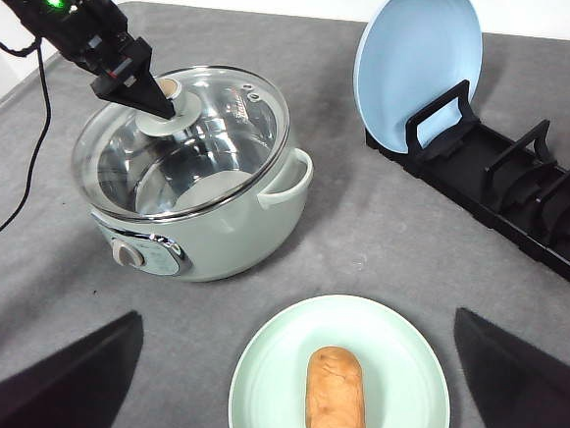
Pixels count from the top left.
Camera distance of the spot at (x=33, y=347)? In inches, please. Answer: 20.6
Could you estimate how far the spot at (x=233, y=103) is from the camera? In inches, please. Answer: 21.6
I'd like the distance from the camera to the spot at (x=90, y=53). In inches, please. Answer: 15.2
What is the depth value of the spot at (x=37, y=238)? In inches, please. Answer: 24.7
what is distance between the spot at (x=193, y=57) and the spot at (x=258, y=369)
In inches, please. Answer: 24.2
